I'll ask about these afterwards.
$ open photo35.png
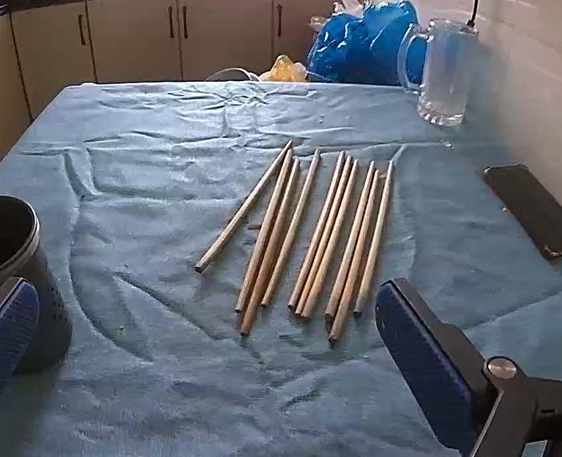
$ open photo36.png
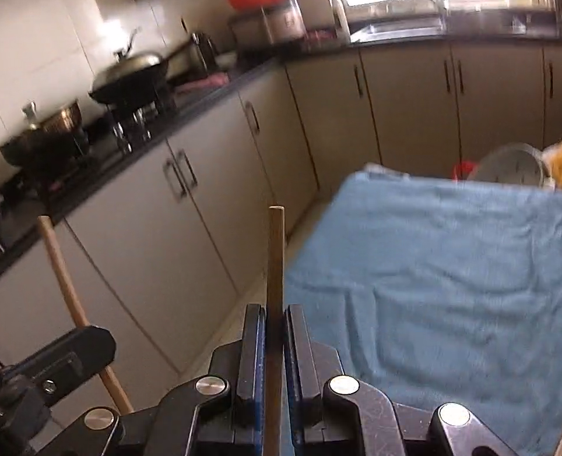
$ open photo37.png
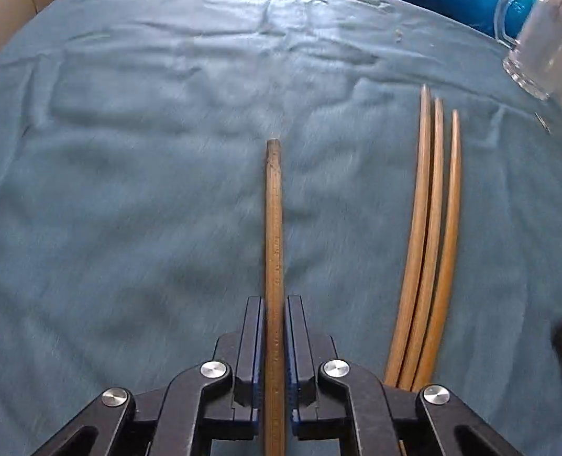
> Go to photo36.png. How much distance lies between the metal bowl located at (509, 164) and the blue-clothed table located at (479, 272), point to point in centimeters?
approx. 51.5 centimeters
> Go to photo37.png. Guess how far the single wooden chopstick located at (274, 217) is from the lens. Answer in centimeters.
approx. 14.9 centimeters
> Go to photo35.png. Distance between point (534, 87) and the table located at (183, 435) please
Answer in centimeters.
approx. 71.7 centimeters
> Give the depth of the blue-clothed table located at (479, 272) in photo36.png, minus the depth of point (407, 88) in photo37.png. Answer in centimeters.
12.1 centimeters
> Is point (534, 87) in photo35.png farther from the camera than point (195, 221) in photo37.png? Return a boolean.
true
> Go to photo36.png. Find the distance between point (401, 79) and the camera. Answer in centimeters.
approx. 127.0 centimeters
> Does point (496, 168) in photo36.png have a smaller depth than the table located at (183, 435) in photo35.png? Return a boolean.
false
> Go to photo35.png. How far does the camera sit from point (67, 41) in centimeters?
approx. 133.7 centimeters
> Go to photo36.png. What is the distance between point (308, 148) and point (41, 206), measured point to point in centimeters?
approx. 126.5 centimeters
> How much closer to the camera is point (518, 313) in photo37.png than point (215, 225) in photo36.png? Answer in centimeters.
107.3 centimeters
